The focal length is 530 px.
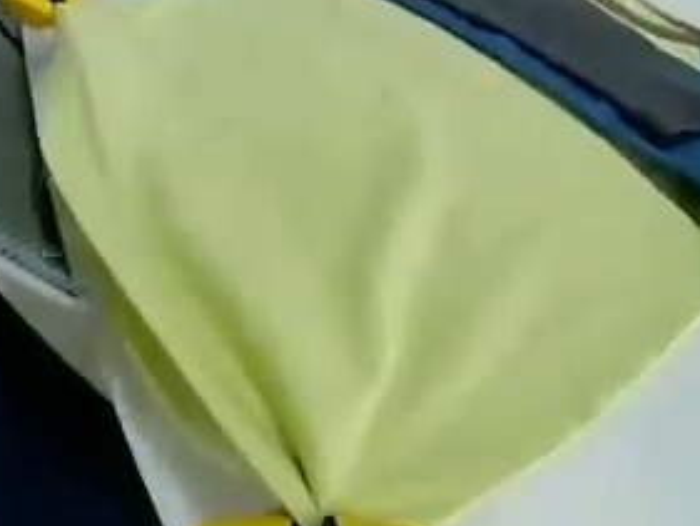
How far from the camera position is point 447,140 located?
0.211m

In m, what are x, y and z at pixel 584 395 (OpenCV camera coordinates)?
(0.070, 0.039, 0.142)

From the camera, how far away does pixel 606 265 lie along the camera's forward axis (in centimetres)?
17.2

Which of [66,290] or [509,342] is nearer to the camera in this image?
[509,342]

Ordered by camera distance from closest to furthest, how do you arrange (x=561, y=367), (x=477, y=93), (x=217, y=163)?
(x=561, y=367)
(x=217, y=163)
(x=477, y=93)

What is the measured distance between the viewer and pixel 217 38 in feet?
0.885

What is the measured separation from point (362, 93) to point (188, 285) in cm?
12.7

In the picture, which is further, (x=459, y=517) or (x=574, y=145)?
(x=574, y=145)

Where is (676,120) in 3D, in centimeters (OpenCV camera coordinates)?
(16.5, -7.0, 22.1)

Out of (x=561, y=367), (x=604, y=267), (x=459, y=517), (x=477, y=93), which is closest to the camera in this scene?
(x=459, y=517)

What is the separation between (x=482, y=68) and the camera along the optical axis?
25.0 cm

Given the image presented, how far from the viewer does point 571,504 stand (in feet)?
0.417

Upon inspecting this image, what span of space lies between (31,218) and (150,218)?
0.086 meters

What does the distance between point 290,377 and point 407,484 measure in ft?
0.135

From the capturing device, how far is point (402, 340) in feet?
0.492

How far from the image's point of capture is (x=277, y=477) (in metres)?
0.118

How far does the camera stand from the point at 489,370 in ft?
0.478

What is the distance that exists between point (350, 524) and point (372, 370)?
5.0 cm

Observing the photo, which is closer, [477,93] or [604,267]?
[604,267]

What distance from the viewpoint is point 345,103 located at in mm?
227

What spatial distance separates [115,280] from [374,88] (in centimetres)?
14.4

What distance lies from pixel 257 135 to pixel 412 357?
11.7 centimetres

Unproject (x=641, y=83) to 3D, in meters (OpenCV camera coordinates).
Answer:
(0.159, -0.096, 0.242)
